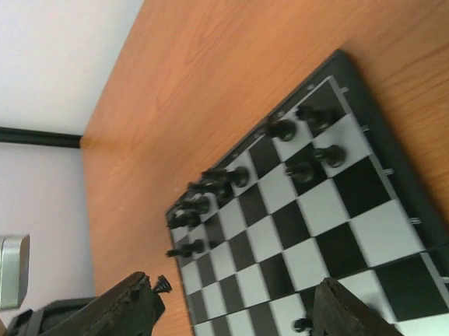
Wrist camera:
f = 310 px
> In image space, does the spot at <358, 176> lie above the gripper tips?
yes
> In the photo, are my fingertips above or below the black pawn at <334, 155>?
below
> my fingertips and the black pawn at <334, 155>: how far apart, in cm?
13.3cm
